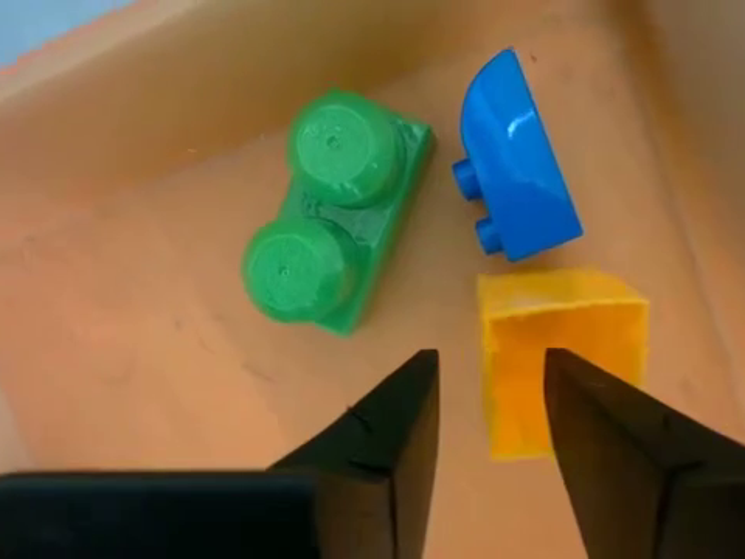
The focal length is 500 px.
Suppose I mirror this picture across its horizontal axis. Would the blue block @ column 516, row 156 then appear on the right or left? right
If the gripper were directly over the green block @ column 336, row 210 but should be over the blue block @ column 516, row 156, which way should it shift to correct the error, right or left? right
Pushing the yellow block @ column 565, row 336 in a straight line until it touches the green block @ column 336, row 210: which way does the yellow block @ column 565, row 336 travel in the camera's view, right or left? left
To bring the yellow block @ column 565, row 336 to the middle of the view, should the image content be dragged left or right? left
